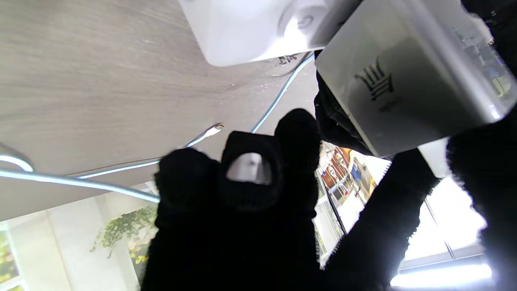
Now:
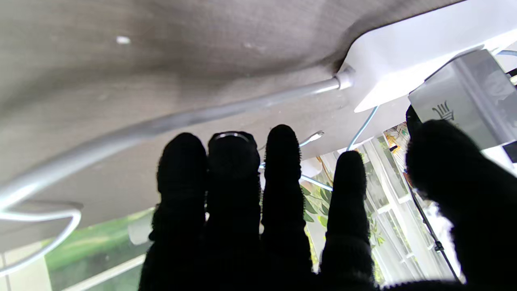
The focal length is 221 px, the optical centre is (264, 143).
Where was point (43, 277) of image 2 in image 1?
out of view
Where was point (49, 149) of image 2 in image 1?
out of view
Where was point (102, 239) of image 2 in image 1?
out of view
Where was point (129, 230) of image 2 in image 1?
out of view
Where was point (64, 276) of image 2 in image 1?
out of view
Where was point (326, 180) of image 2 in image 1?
hidden
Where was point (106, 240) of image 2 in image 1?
out of view
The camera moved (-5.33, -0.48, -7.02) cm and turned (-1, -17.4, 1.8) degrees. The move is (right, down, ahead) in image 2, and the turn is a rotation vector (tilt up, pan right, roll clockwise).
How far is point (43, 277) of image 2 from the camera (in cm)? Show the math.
Same point in image 1: out of view, so can't triangulate
Estimated depth ≈ 34.2 cm
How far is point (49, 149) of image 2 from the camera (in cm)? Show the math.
Same point in image 1: out of view, so can't triangulate
Estimated depth ≈ 10.8 cm
